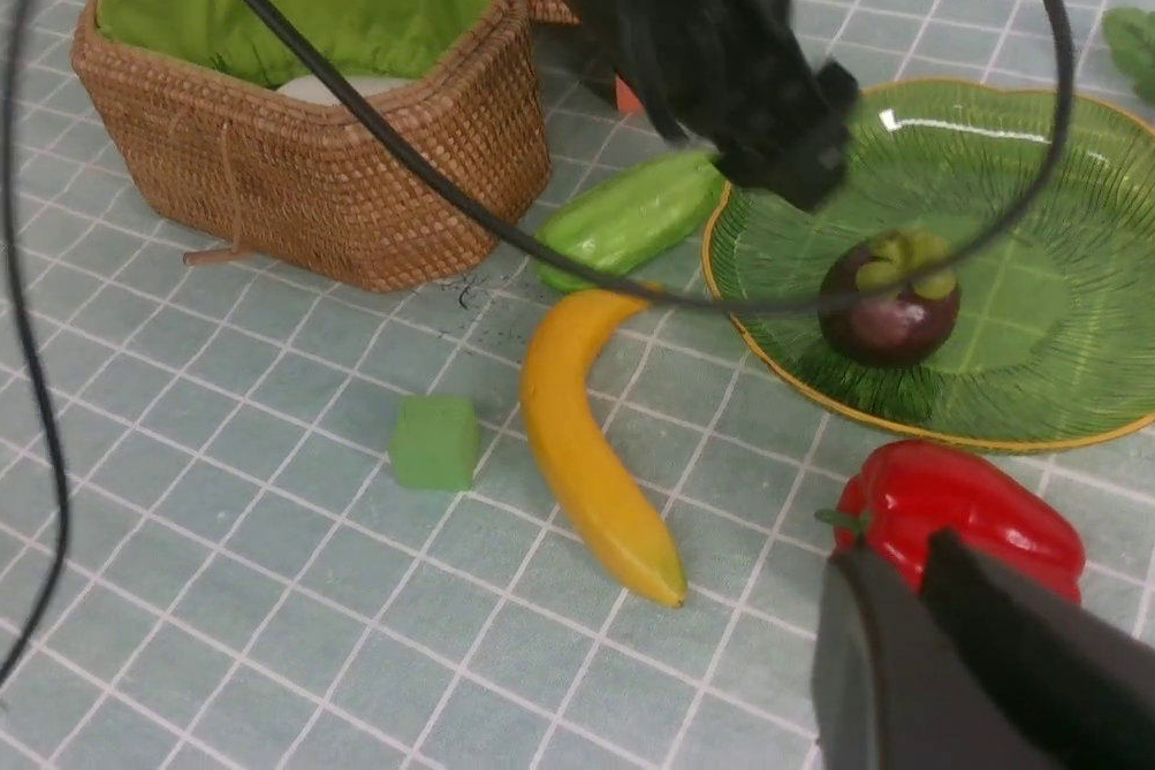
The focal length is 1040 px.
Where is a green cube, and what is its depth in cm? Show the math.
Position in the image: (439, 432)
Edge pixels: (434, 396), (434, 489)
Span in the image = 489 − 396 = 93 px
Actual span ≈ 4.6 cm
Distance from the camera = focal length × actual span / span in the image = 1040 × 4.6 / 93 = 51.4 cm
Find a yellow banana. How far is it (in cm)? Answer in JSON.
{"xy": [613, 515], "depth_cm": 45.9}
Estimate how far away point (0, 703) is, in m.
0.49
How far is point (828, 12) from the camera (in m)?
0.71
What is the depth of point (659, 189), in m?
0.57
